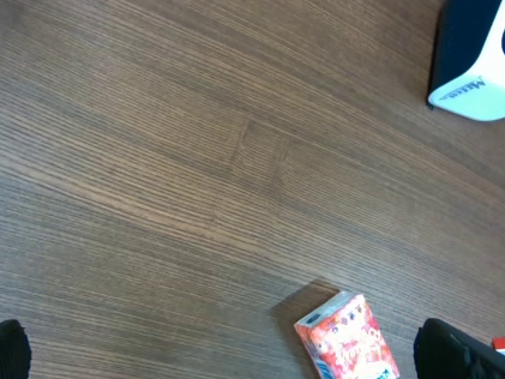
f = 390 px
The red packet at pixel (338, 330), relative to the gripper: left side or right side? right
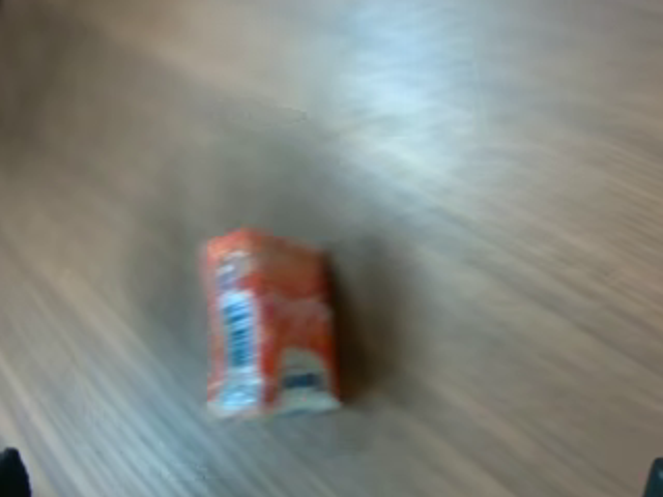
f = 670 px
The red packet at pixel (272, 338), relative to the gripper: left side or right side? left
